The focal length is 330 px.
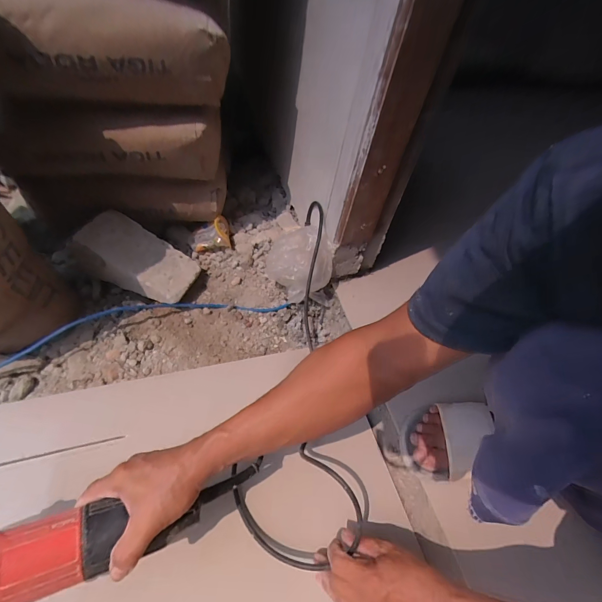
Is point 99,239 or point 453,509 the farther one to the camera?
point 99,239

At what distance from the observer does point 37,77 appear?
444mm

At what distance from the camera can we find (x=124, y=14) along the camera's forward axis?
17.04 inches

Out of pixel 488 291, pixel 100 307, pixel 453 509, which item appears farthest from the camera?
pixel 100 307

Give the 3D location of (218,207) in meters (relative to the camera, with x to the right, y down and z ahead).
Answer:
(-0.172, -0.196, 0.696)

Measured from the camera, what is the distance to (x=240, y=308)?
2.144ft

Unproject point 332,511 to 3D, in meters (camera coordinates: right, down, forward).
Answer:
(0.044, 0.291, 0.460)

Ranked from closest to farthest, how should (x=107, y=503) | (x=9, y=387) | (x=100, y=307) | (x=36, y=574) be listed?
(x=36, y=574) → (x=107, y=503) → (x=9, y=387) → (x=100, y=307)

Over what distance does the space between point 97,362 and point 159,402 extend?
5.97 inches

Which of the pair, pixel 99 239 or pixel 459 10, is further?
pixel 99 239

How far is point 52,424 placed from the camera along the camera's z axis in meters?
0.450

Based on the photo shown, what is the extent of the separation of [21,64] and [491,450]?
0.686 meters

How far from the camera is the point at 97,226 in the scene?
22.94 inches

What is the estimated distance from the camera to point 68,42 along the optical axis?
0.438 metres

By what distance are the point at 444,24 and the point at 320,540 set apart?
63.2 centimetres

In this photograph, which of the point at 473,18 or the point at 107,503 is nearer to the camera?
the point at 107,503

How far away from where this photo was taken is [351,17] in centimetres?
40.3

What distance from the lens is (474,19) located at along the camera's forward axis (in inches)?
15.52

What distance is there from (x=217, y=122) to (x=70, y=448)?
55.2 centimetres

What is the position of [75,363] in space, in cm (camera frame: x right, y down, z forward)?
(-37.2, 10.3, 54.6)

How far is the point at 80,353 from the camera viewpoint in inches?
21.98

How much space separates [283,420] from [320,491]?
0.213 metres

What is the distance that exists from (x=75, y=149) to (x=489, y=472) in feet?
2.224
